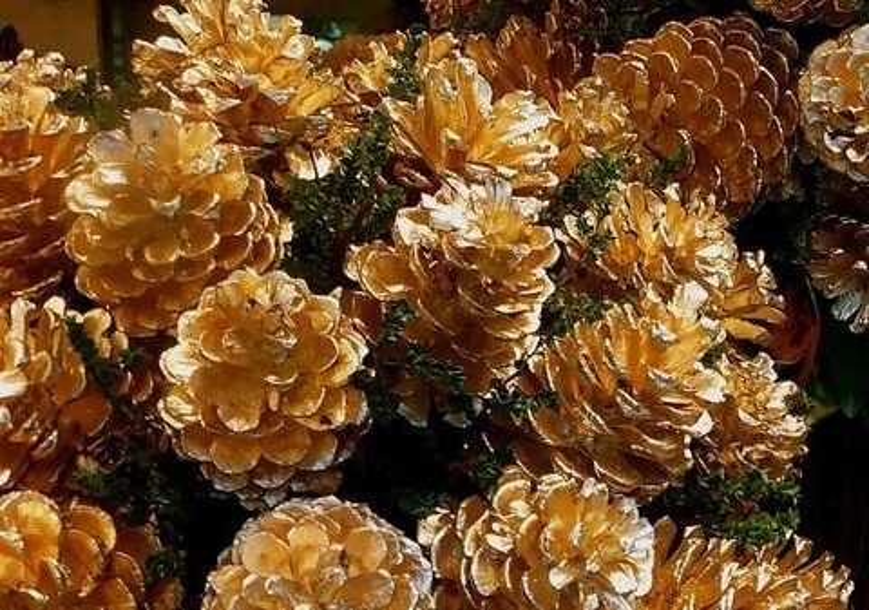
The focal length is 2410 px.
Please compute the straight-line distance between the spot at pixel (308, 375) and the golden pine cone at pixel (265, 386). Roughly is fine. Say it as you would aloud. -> fourteen millimetres
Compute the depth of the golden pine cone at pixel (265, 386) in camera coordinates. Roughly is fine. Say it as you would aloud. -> six hundred ninety millimetres
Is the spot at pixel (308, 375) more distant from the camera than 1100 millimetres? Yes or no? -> no
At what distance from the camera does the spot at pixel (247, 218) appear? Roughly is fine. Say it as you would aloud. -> seven hundred twenty-nine millimetres
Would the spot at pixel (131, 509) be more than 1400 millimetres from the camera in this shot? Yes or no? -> no
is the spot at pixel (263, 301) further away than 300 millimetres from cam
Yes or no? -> yes
